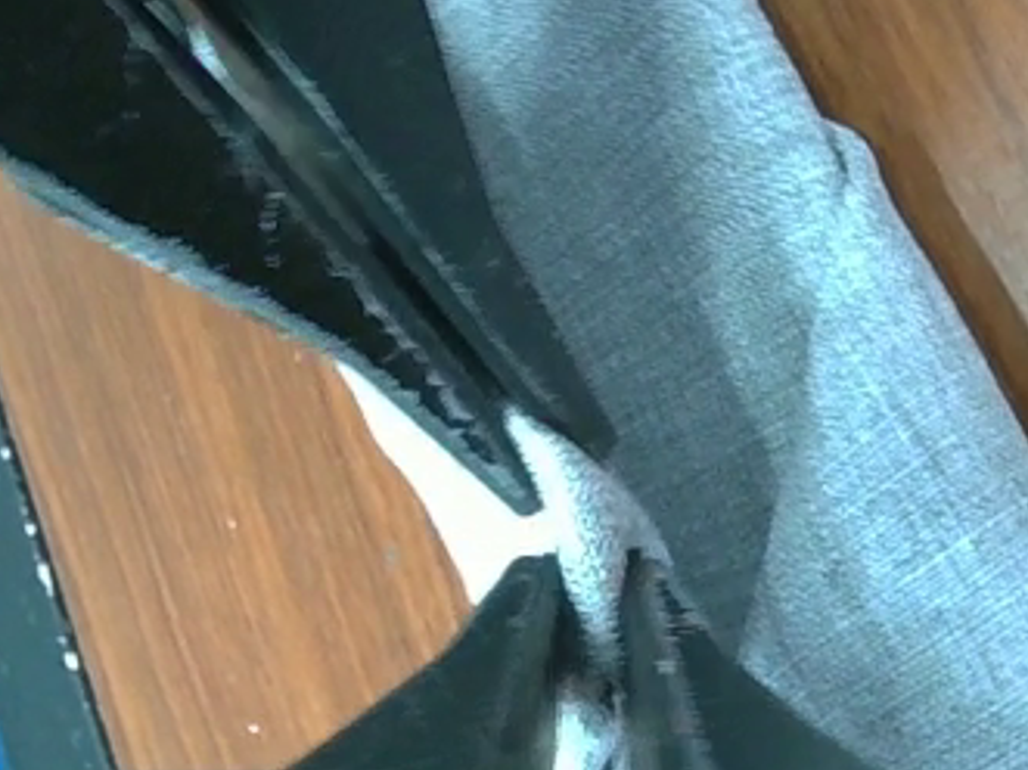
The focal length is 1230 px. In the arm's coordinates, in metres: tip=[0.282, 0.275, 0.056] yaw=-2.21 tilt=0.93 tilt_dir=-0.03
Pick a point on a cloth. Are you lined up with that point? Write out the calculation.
Cloth: at (827, 461)
Going straight down, the gripper lands at: (587, 582)
Gap right in the picture ~ 0.018 m
Gap up in the picture ~ 0.012 m
Picture right, in the arm's axes = (cos(yaw), sin(yaw)) = (cos(-2.21), sin(-2.21)) = (-0.597, -0.803)
Picture up, in the arm's axes = (-sin(yaw), cos(yaw)) = (0.803, -0.597)
Move = gap right * picture right + gap up * picture up = 0.018 * (-0.597, -0.803) + 0.012 * (0.803, -0.597) = (-0.001, -0.022) m
Target = tip + move = (0.282, 0.275) + (-0.001, -0.022) = (0.281, 0.253) m
Distance to move = sqrt((-0.001)**2 + (-0.022)**2) = 0.022 m
Lined up (within 0.02 m)? 0.022 >= 0.02, so no
